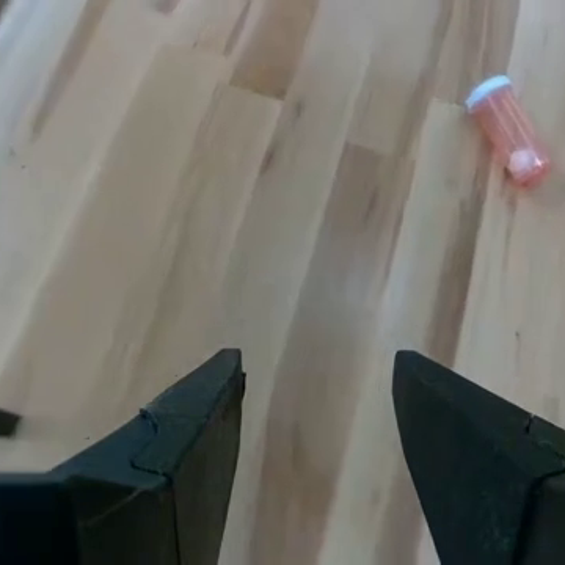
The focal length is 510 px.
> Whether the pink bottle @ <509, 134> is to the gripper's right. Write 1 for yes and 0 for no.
1
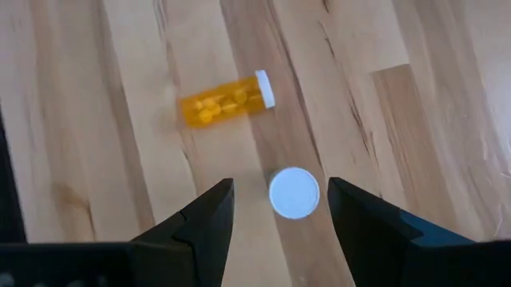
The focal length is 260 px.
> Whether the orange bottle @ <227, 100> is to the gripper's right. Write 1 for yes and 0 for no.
0
